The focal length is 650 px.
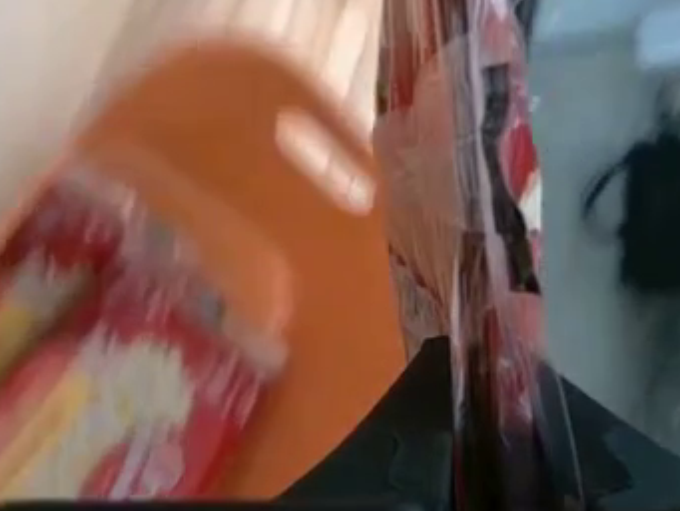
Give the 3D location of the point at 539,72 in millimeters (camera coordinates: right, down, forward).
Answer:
(659, -602, 2059)

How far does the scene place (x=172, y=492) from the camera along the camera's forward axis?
1.033ft

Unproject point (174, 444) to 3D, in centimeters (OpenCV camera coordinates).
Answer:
(-7.6, 8.8, 31.3)

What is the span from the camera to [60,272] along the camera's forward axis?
293 mm

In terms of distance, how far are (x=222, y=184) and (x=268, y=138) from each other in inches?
2.12

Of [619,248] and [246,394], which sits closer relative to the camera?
[246,394]

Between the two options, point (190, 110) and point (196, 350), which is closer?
point (190, 110)

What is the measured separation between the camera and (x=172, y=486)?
31.5 centimetres

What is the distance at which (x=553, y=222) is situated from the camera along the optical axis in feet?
6.858

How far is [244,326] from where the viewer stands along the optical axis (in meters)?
0.349

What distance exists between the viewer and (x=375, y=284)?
0.337 meters

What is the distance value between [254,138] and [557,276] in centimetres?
196.2

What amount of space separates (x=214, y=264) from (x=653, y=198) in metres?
2.240

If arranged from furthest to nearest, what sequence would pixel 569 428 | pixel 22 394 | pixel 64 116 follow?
pixel 64 116, pixel 22 394, pixel 569 428

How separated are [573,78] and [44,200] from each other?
221.8 centimetres

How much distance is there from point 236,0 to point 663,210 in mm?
2187

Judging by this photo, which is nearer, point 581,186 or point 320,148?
point 320,148

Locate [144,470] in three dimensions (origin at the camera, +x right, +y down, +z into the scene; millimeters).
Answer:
(-88, 98, 307)

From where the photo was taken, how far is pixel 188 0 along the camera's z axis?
14.03 inches

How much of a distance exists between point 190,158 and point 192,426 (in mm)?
130

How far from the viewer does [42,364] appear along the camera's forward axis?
285 millimetres

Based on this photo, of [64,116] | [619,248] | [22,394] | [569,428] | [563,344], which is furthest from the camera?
[619,248]

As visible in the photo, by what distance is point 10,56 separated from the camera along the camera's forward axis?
0.301 m
